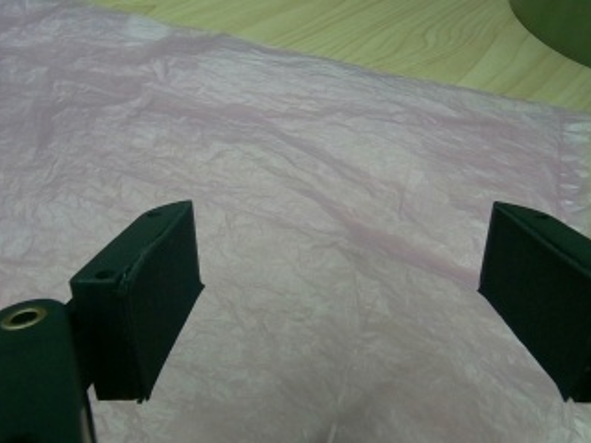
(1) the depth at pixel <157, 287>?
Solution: I'd say 3.2in.
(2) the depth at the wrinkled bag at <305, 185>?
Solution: I'd say 7.1in.
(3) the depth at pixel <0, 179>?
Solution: I'd say 7.3in.
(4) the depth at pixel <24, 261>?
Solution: I'd say 6.4in.
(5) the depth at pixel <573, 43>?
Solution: I'd say 8.9in.
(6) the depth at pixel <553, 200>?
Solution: I'd say 6.9in.
